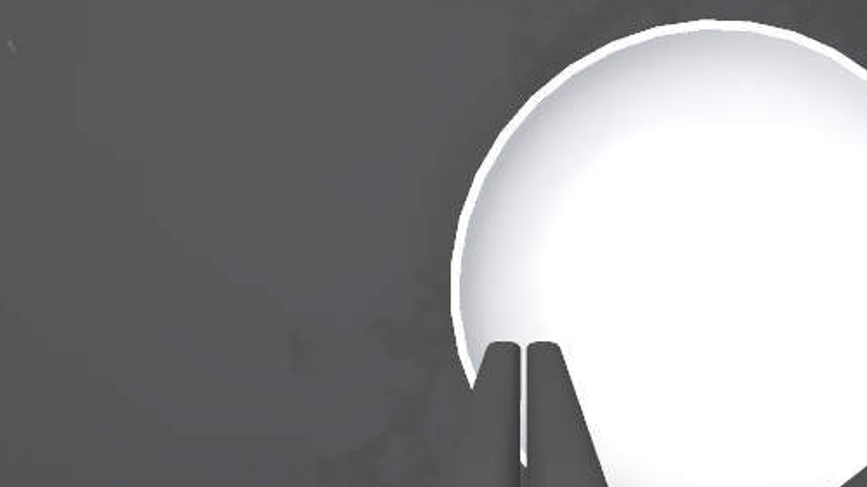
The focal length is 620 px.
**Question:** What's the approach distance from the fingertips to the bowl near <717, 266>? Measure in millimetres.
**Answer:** About 147 mm.

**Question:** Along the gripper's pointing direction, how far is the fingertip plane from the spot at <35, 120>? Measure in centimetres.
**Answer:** About 15.7 cm.

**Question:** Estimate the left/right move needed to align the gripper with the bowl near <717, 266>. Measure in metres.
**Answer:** Around 0.082 m right.

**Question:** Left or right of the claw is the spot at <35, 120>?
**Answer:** That's left.

